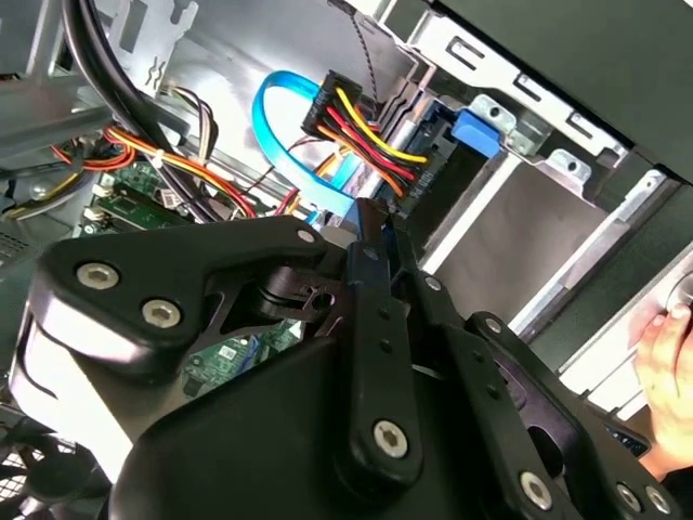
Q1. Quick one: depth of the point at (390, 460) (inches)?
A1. Approximately 2.4 inches.

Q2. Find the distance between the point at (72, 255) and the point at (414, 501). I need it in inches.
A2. approx 2.6 inches

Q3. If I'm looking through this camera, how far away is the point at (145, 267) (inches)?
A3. Estimated at 3.0 inches.

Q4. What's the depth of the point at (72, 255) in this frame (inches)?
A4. Maybe 2.8 inches.

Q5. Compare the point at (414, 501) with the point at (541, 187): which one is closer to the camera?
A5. Pretty sure it's the point at (414, 501).

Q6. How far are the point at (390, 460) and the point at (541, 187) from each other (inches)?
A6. 8.8 inches or so.

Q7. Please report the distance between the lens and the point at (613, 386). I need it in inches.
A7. That's 15.8 inches.

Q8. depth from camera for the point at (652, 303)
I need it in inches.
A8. Approximately 14.3 inches.

